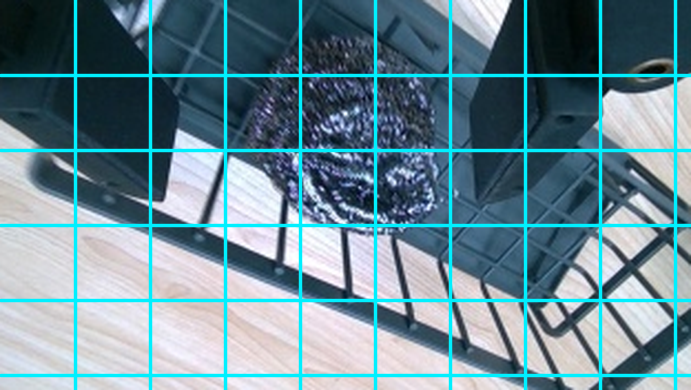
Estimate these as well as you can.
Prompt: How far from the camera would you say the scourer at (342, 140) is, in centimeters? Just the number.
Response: 13.2

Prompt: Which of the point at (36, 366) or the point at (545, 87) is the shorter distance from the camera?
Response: point at (545, 87)

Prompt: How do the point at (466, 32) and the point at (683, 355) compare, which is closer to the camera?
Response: point at (466, 32)

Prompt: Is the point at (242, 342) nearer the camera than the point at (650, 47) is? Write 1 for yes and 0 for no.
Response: 0

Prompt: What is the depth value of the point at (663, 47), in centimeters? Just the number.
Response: 5.8

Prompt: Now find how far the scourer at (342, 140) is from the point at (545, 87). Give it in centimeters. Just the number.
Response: 7.1

